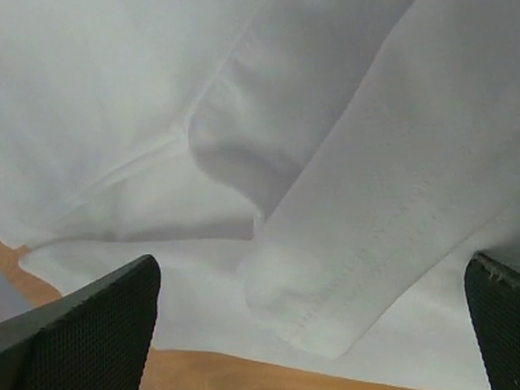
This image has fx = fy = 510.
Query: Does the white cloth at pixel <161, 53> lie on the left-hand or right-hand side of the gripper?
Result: Left
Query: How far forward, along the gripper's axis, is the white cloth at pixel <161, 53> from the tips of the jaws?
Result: 7.8 cm
